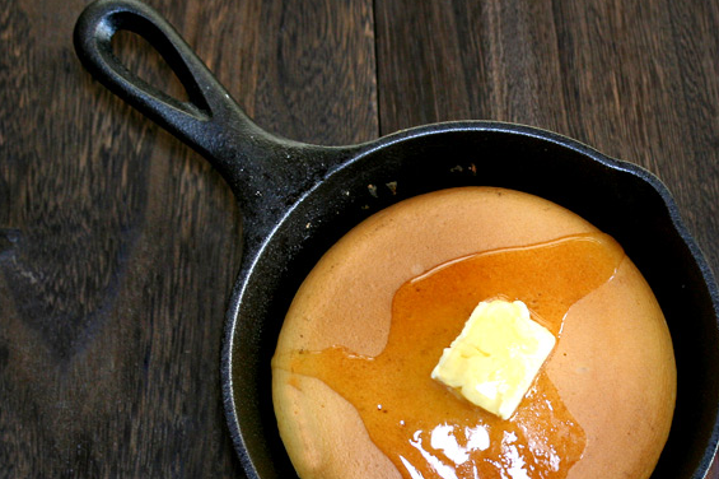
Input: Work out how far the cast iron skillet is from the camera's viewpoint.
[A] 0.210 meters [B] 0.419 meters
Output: B
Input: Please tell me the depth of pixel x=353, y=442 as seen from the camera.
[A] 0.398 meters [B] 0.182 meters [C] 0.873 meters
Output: A
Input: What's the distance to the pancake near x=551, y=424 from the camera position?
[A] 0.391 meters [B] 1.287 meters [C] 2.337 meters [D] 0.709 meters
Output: A
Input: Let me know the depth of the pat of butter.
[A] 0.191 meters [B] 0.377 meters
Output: B
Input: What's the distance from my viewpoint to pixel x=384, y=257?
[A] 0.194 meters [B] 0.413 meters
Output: B
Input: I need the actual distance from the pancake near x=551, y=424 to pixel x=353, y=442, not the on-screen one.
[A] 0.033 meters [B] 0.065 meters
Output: B
